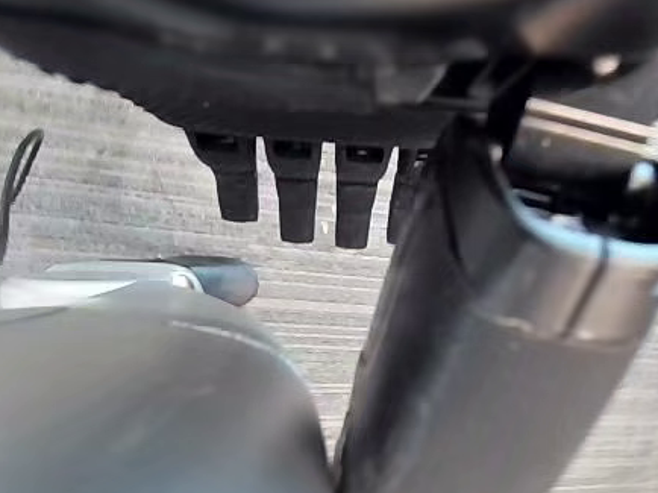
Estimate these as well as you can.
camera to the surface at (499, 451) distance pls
~6.0 cm

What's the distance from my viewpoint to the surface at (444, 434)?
~6.1 cm

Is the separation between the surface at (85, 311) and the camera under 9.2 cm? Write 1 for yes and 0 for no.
0

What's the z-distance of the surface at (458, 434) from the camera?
~6.0 cm

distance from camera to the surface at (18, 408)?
~13.2 cm

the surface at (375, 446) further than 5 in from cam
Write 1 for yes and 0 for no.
0

